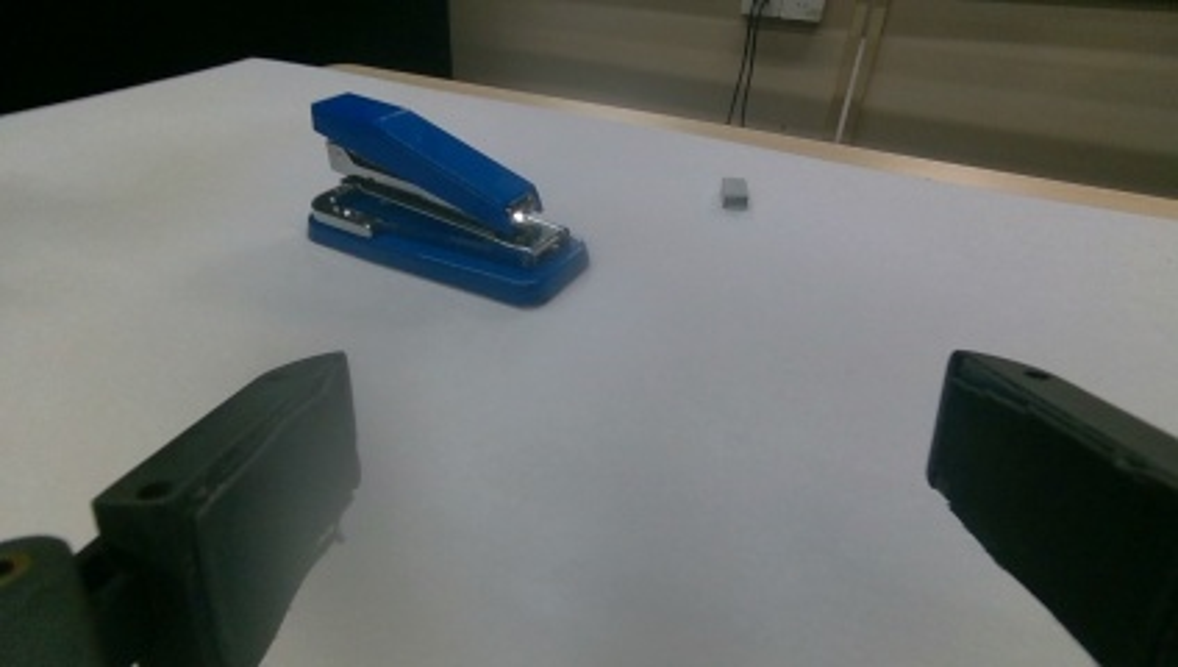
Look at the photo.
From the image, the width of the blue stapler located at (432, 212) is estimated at 5.8 centimetres.
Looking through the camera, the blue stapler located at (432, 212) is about 26.1 centimetres away.
